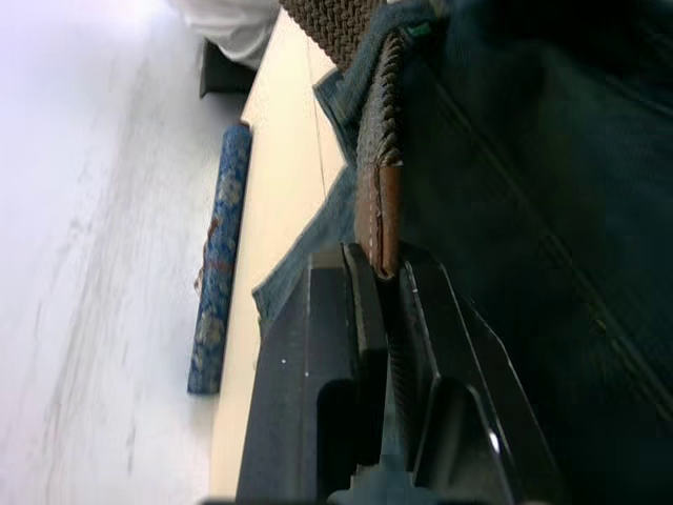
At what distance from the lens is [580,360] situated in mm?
81

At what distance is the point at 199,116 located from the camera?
2.875 feet

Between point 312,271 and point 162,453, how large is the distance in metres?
0.580

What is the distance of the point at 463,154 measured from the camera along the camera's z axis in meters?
0.117

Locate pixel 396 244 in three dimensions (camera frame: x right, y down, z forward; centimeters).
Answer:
(1.2, -0.1, 7.7)

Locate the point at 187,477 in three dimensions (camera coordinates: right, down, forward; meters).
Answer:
(-0.186, 0.296, 0.535)

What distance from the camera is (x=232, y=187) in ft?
2.053

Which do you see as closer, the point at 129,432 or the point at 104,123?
the point at 129,432

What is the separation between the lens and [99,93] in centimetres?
81.8

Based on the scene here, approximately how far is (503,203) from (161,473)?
1.898 ft

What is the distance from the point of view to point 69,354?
0.567 m

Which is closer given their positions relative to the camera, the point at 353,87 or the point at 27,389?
the point at 353,87

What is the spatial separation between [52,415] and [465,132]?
2.013 feet

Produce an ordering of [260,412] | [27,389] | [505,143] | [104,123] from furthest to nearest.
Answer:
[104,123] → [27,389] → [505,143] → [260,412]

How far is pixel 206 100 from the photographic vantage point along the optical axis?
2.964 feet

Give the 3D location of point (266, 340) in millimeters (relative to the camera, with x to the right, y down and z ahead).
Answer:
(-11, 15, 68)

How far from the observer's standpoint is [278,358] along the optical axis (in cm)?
6.4

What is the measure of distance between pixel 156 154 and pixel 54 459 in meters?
0.524

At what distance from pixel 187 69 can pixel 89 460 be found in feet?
2.577

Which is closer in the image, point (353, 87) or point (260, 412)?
point (260, 412)

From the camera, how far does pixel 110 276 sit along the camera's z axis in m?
0.644

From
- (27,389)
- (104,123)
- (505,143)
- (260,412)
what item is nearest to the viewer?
(260,412)

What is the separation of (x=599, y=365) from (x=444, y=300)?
0.122 ft
